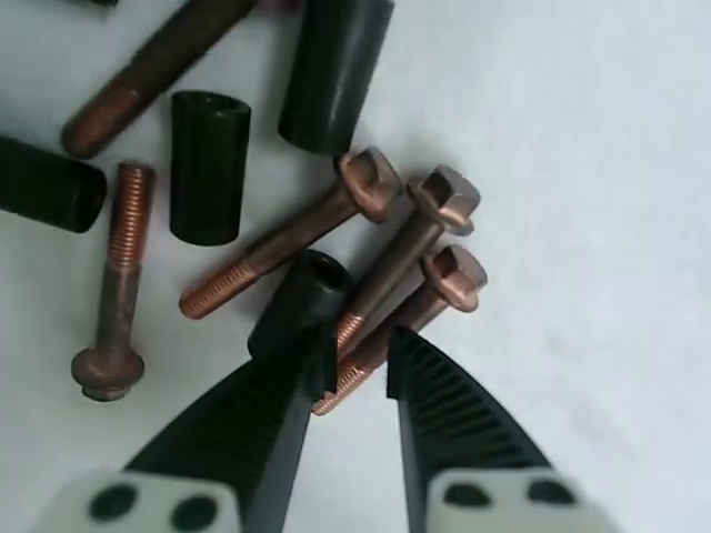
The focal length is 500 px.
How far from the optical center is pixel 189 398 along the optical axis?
17.4cm

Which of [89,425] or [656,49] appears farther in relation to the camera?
[89,425]

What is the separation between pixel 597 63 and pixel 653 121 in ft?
0.070

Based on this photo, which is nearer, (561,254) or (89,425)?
(561,254)

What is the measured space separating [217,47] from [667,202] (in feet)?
0.398

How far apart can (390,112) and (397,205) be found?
2.6cm

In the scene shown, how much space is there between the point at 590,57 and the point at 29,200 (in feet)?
0.457

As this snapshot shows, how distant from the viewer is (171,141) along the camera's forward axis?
13.0 cm

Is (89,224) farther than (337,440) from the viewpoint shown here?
No

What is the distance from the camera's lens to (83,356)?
0.157m

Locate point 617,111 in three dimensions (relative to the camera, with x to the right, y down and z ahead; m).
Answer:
(0.061, -0.038, 0.122)

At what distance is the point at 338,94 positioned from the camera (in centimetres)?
10.8

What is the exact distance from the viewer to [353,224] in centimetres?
14.1

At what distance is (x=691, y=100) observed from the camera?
121 mm

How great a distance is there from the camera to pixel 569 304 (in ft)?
0.493

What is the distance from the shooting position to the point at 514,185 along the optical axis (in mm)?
132

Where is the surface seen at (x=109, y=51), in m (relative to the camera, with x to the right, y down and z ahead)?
(-0.060, -0.050, 0.117)

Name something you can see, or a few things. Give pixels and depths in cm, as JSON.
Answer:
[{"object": "white table", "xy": [578, 146], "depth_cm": 12.6}]
